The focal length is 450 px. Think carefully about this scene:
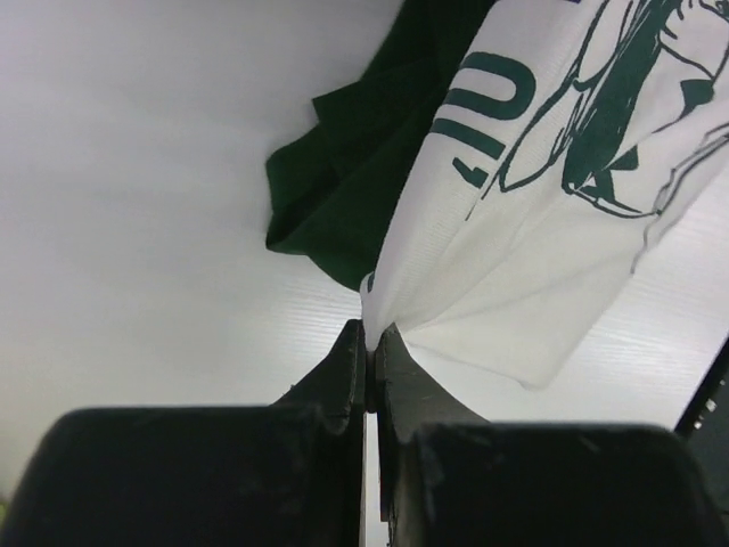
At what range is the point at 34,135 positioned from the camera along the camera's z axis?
0.667 feet

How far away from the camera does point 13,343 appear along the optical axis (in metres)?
0.241

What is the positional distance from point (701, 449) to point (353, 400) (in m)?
0.390

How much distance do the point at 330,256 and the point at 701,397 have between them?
0.298 m

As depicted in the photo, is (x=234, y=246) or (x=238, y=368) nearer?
(x=234, y=246)

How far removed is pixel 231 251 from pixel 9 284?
115 millimetres

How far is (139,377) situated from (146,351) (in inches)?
0.75

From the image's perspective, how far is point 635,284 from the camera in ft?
0.917

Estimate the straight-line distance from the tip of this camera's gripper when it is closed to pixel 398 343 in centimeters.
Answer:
3.2

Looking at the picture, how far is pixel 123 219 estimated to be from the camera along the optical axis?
22.3cm

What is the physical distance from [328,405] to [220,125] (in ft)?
0.576

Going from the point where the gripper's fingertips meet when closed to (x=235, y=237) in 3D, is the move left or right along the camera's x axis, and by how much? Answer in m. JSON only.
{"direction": "left", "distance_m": 0.072}

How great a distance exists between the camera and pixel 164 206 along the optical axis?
224mm

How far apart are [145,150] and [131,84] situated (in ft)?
0.097

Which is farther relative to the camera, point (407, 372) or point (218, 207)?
point (218, 207)

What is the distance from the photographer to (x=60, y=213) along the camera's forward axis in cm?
21.8

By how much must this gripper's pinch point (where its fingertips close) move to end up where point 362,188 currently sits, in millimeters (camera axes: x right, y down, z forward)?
(-5, -63, 79)

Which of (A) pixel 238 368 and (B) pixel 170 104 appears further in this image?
(A) pixel 238 368

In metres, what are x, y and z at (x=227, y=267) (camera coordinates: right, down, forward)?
(-0.077, -0.004, 0.240)

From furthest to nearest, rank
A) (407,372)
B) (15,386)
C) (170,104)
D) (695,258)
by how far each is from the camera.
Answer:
(695,258) → (15,386) → (170,104) → (407,372)

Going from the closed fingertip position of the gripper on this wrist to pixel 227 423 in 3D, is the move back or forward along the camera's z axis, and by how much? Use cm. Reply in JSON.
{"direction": "back", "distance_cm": 11.6}

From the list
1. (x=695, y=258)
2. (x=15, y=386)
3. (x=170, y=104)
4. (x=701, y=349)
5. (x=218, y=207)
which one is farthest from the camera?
(x=701, y=349)

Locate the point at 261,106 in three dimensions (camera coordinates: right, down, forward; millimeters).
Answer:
(-52, -80, 212)

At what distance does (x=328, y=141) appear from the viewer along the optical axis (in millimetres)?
221

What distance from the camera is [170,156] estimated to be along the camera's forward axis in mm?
215

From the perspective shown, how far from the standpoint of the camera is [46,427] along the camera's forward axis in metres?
0.264

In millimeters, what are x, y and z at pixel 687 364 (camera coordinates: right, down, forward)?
(225, 64, 312)
